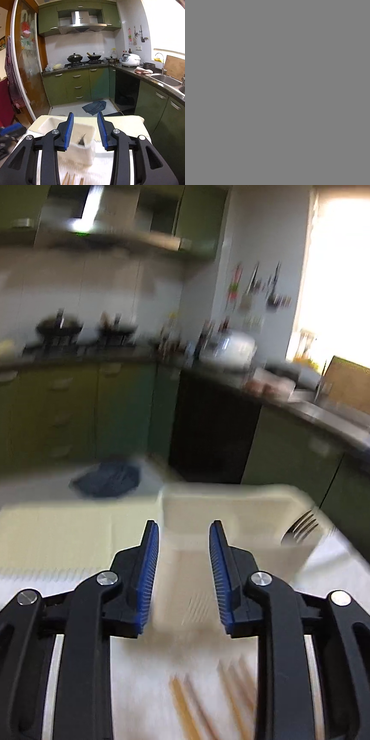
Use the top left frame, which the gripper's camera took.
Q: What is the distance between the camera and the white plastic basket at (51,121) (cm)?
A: 22.2 centimetres, roughly.
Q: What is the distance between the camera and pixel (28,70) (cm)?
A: 96.0 centimetres, roughly.
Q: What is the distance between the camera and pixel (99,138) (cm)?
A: 32.2 centimetres, roughly.
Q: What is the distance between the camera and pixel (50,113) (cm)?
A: 161.2 centimetres, roughly.
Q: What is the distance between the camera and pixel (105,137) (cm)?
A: 7.1 centimetres, roughly.
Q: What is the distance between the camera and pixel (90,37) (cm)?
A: 179.7 centimetres, roughly.
